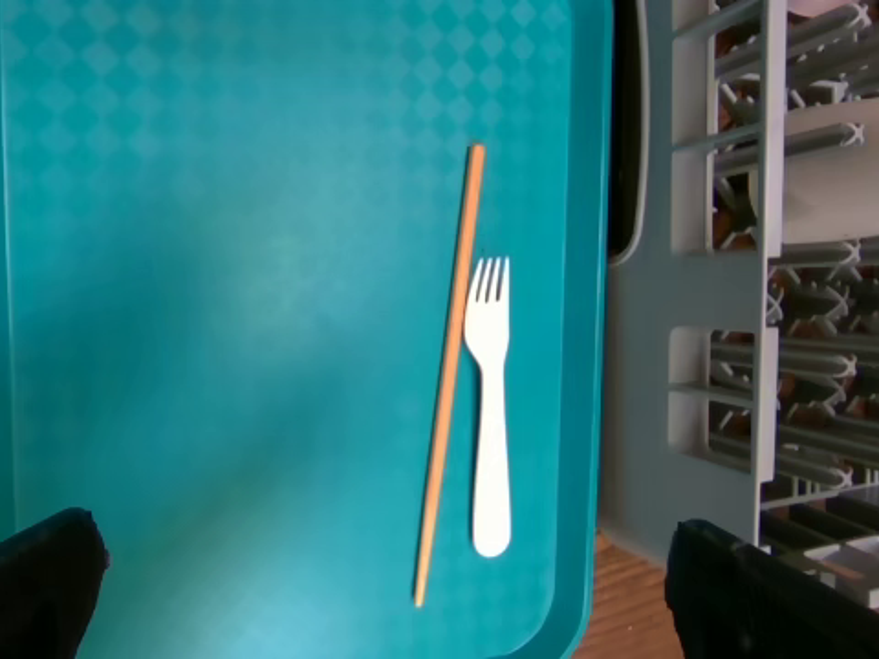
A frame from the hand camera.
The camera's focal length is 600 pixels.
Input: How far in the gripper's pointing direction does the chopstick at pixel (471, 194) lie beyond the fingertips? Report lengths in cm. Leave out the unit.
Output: 23
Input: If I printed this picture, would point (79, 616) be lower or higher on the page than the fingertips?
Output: Lower.
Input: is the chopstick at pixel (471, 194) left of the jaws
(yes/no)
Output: No.
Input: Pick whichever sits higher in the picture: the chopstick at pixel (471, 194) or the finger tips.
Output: The chopstick at pixel (471, 194).
